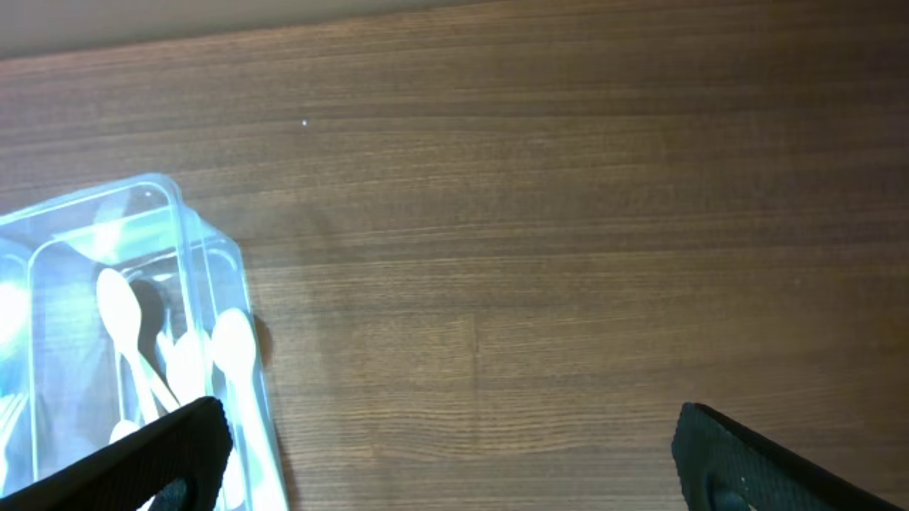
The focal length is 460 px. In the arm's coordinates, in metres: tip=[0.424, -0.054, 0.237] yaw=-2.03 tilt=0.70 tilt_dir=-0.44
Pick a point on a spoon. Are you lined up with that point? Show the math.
Spoon: at (232, 335)
Spot straight below the gripper: (458, 394)
Offset right in the picture ≈ -0.168 m
Offset up in the picture ≈ 0.042 m
Picture right, in the arm's axes = (cos(yaw), sin(yaw)) = (cos(-2.03), sin(-2.03)) = (-0.443, -0.896)
Picture up, in the arm's axes = (-sin(yaw), cos(yaw)) = (0.896, -0.443)
Move = offset right · picture right + offset up · picture up = -0.168 · (-0.443, -0.896) + 0.042 · (0.896, -0.443) = (0.112, 0.132) m
Target = tip + move = (0.424, -0.054) + (0.112, 0.132) = (0.536, 0.078) m
Length of the move = √(0.112² + 0.132²) = 0.173 m
Lined up (within 0.02 m)? 0.173 ≥ 0.02, so no
